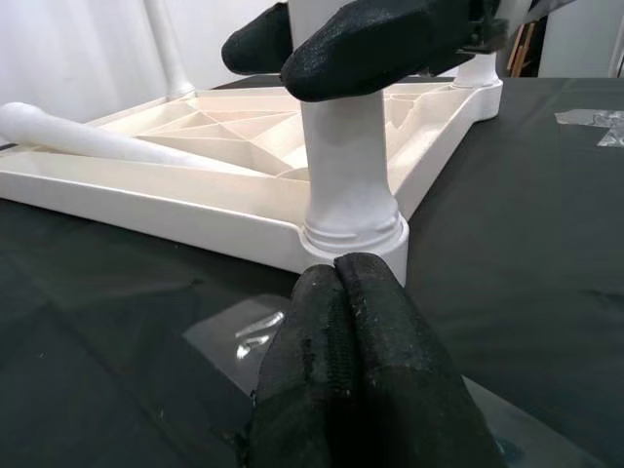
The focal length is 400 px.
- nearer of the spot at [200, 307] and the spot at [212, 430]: the spot at [212, 430]
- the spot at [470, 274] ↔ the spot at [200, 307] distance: 14.7 centimetres
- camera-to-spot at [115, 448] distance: 14.9 centimetres
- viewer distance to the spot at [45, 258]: 29.5 centimetres
